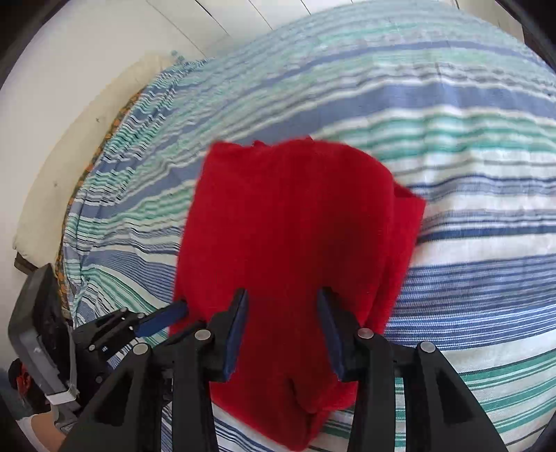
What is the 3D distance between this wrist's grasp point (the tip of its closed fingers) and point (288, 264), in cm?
2.1

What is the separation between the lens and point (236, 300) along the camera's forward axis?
4.04 inches

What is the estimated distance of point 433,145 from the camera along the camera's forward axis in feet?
0.42

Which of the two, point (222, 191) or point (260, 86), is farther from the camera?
point (260, 86)

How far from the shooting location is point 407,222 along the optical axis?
0.11 metres

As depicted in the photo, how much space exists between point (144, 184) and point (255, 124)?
400mm

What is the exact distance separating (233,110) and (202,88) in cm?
59.2

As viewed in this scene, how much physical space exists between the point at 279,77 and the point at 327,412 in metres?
0.50

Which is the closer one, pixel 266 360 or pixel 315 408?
pixel 315 408

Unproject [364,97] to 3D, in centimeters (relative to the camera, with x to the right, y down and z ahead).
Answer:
(9.3, -15.7, 19.0)

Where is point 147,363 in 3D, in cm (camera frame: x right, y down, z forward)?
(-4.9, 4.6, 5.7)

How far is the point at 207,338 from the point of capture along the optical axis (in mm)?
73

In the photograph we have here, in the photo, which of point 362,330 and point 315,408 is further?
point 315,408

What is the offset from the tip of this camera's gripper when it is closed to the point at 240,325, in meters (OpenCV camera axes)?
(-0.020, 0.005, -0.035)

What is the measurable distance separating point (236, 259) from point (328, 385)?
111mm

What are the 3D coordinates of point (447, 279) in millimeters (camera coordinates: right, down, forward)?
(98, 24, 97)

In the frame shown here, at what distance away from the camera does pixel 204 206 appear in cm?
20.2

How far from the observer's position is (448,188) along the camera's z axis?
0.370 ft

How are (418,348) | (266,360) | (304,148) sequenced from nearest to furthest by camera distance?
(418,348)
(266,360)
(304,148)

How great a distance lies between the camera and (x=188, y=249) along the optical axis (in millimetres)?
202

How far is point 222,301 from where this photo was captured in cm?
16.1

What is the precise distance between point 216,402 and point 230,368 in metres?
0.11

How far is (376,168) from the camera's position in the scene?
12.1cm

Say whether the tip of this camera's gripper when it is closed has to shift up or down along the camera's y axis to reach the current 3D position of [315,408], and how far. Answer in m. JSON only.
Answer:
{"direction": "down", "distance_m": 0.068}

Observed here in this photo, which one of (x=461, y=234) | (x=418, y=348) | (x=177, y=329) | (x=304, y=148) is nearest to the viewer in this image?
(x=418, y=348)

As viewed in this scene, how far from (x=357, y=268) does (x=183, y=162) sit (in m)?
0.40

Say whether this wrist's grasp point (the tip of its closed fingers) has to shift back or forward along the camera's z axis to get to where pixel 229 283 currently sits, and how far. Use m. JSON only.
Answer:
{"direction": "forward", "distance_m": 0.031}
